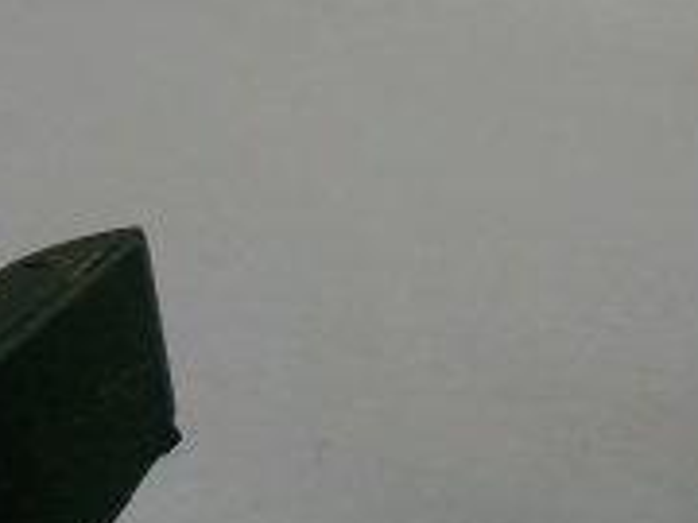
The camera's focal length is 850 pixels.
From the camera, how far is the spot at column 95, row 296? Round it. 8 cm
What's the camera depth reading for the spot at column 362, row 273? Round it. 21 cm
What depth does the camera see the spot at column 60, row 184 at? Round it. 27 cm
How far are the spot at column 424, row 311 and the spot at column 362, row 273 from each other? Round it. 2 cm
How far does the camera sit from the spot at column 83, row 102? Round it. 31 cm
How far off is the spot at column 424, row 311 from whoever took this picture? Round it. 19 cm
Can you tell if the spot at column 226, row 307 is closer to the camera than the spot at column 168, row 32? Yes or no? yes
